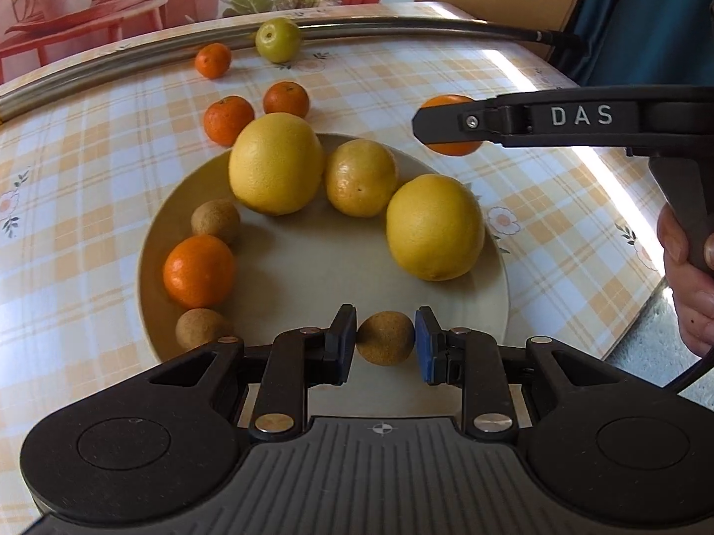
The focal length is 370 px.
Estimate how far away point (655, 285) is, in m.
0.260
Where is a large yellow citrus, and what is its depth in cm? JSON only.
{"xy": [275, 167], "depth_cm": 18.6}
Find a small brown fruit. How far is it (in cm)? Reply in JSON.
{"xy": [386, 337], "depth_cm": 13.1}
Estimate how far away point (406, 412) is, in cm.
16.3
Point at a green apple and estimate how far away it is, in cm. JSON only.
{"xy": [278, 39], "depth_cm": 31.9}
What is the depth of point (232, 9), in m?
0.651
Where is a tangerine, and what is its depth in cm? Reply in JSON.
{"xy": [198, 272], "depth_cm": 15.3}
